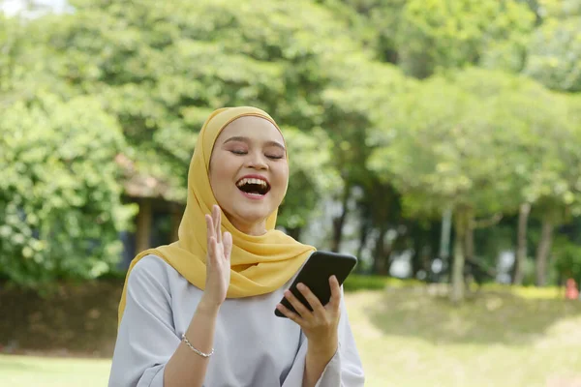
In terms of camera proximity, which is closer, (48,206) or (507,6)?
(48,206)

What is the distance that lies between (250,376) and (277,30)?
17260mm

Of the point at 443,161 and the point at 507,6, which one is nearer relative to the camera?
the point at 443,161

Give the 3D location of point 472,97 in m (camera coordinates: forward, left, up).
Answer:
(17.80, -3.79, 2.01)

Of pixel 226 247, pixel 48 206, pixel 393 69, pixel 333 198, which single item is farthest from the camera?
pixel 333 198

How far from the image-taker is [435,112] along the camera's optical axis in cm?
1761

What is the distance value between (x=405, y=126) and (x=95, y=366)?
313 inches

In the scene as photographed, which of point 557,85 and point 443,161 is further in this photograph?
point 557,85

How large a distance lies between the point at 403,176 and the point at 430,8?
18.9 ft

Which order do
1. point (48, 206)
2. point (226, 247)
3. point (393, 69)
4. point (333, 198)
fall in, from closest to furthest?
1. point (226, 247)
2. point (48, 206)
3. point (393, 69)
4. point (333, 198)

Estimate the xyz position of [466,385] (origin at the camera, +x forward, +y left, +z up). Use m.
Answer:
(15.29, -3.15, -3.45)

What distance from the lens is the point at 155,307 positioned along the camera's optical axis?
7.38ft

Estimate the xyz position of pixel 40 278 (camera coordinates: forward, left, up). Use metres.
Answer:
(16.64, 4.88, -1.65)

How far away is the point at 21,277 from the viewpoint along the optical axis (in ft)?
53.3

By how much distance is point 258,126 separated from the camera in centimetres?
241

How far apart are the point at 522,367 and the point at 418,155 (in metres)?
5.09

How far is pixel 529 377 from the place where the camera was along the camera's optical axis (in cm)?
1509

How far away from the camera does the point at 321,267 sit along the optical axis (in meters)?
2.03

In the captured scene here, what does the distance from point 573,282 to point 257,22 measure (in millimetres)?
9543

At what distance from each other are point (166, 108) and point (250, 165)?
1623 centimetres

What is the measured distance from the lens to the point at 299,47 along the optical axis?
1895 centimetres

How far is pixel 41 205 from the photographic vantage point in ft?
50.4

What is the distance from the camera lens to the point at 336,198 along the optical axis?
25750 mm
